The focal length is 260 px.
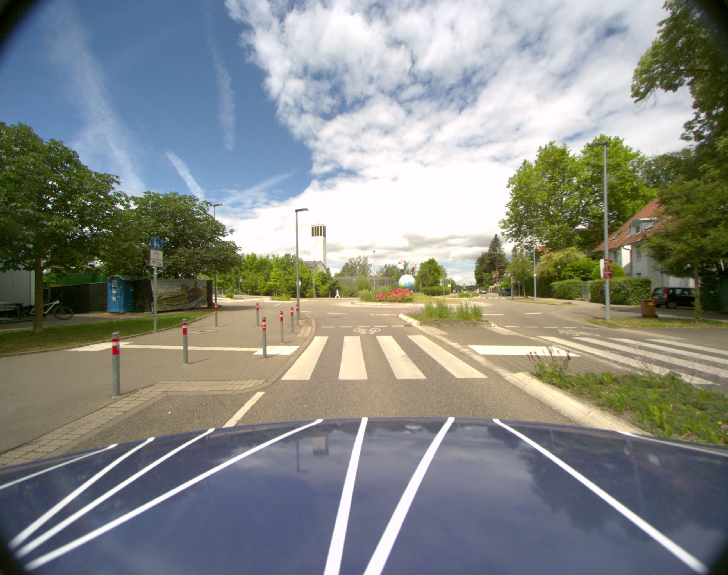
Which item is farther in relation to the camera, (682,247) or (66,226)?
(682,247)

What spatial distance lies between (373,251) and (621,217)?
35.1 m

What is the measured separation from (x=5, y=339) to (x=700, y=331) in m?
24.2

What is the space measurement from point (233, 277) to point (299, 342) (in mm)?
49342

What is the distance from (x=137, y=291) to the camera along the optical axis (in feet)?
48.7

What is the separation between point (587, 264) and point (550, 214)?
676 inches

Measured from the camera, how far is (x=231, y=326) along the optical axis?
10597 millimetres

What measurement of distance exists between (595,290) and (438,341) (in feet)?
84.3

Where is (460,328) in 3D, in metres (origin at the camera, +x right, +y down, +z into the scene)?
(3.74, 1.49, 10.03)

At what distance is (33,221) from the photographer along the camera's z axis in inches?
278

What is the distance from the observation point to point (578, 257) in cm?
3306

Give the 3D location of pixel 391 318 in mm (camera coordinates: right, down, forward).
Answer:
(1404, 1505, 13526)

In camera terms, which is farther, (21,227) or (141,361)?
(21,227)

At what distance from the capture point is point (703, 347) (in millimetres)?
6924

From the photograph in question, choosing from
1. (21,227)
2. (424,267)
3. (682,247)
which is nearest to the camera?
(21,227)

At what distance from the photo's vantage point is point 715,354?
6.39 meters

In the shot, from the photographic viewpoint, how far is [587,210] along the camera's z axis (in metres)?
42.3

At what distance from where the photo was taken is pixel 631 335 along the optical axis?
877cm

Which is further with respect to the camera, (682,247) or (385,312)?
(385,312)

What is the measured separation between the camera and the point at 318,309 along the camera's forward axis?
66.6ft

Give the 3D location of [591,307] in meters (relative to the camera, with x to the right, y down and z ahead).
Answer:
(18.36, 1.38, 20.76)

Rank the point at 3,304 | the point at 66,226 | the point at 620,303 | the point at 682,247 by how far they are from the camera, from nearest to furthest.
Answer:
1. the point at 66,226
2. the point at 682,247
3. the point at 3,304
4. the point at 620,303

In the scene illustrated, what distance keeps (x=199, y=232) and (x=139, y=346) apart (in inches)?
436
